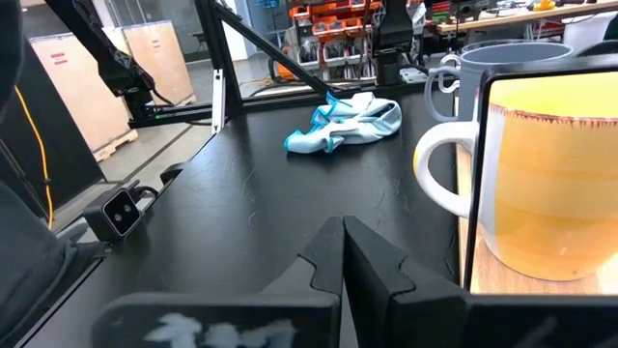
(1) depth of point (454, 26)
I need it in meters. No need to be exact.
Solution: It's roughly 2.04 m from the lens.
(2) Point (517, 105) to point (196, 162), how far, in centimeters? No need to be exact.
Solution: Close to 46 cm.
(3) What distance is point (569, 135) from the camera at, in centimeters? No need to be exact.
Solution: Roughly 12 cm.
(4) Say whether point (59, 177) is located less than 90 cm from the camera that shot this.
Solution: No
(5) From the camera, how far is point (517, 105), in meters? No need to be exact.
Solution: I'd estimate 0.13 m.
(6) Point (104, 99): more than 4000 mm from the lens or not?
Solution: No
